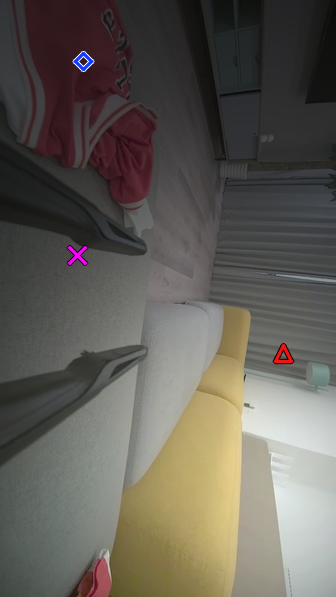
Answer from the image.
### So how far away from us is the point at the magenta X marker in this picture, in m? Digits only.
0.3

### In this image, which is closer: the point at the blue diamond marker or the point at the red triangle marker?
point at the blue diamond marker

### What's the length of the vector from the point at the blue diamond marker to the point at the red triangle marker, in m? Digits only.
3.9

